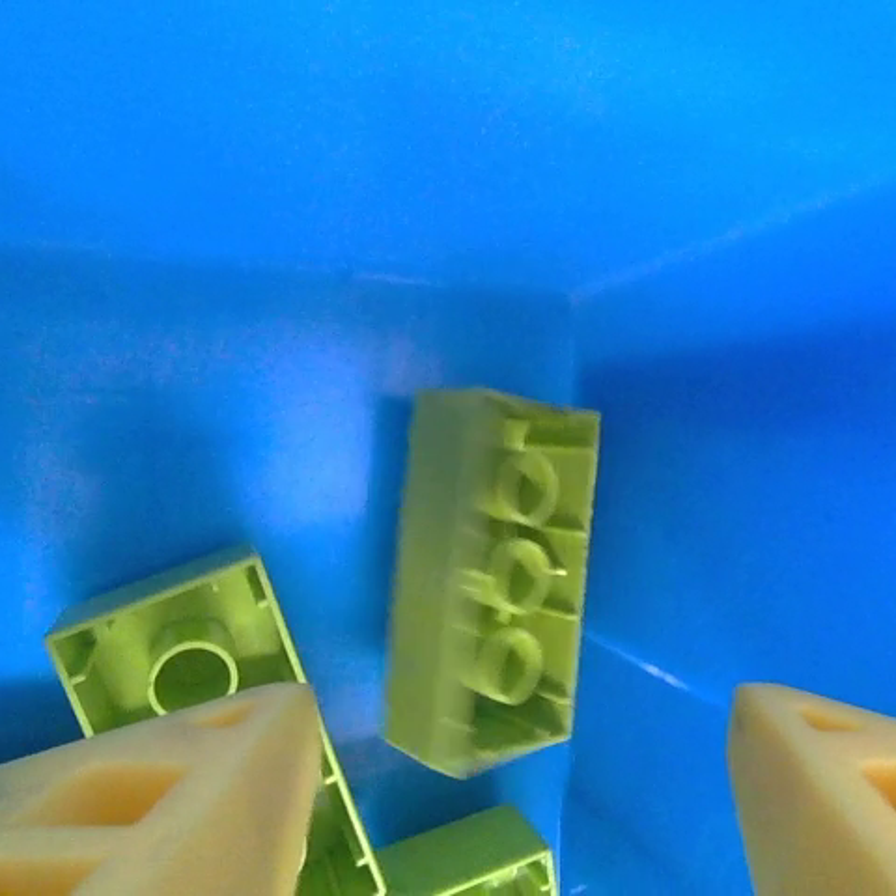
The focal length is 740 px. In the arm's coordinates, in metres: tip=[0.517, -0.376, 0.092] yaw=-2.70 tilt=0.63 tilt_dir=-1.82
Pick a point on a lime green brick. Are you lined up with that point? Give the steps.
Lime green brick: pixel (490, 854)
Where the gripper would land, going straight down: (435, 657)
Gap right in the picture: about 0.014 m
Gap up in the picture: about -0.042 m
Picture right, in the arm's axes = (cos(yaw), sin(yaw)) = (cos(-2.70), sin(-2.70)) = (-0.904, -0.427)
Picture up, in the arm's axes = (-sin(yaw), cos(yaw)) = (0.427, -0.904)
Move = gap right * picture right + gap up * picture up = 0.014 * (-0.904, -0.427) + (-0.042) * (0.427, -0.904) = (-0.031, 0.032) m
Target = tip + move = (0.517, -0.376) + (-0.031, 0.032) = (0.486, -0.344) m
Length of the move = sqrt((-0.031)^2 + 0.032^2) = 0.045 m
Lined up (within 0.02 m)? 0.045 >= 0.02, so no
